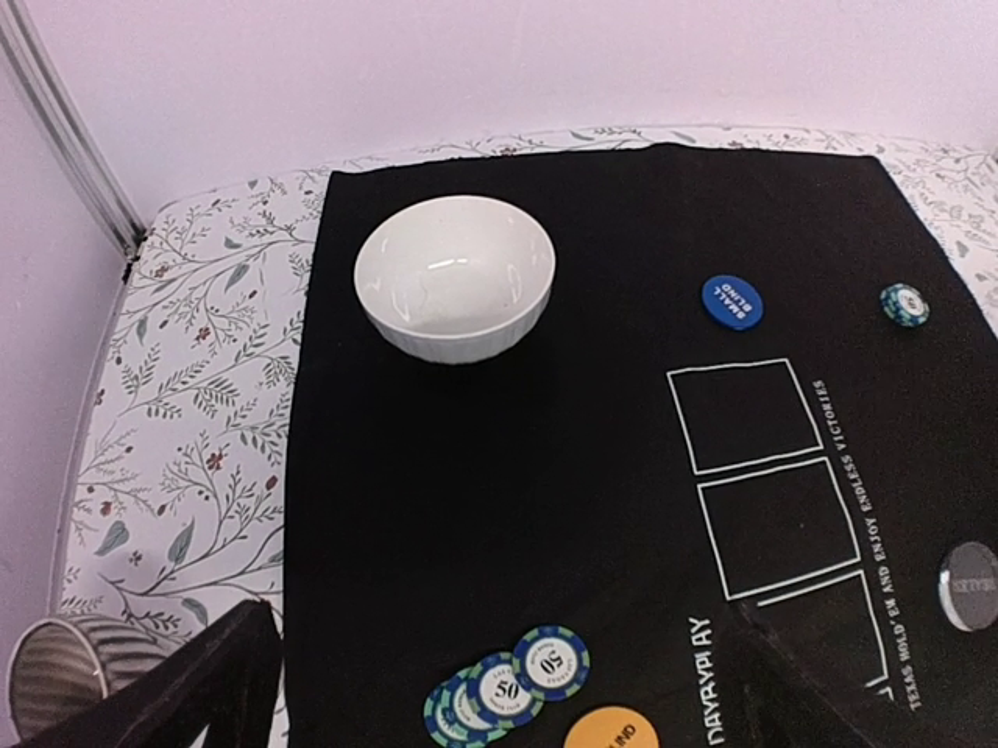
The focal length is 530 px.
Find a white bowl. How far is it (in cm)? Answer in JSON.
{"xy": [456, 273], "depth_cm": 35.3}
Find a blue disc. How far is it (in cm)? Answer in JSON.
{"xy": [733, 303], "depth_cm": 35.9}
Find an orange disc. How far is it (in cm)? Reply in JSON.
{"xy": [612, 725], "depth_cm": 22.1}
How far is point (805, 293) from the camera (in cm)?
36.5
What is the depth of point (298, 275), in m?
0.397
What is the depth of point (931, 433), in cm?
29.3
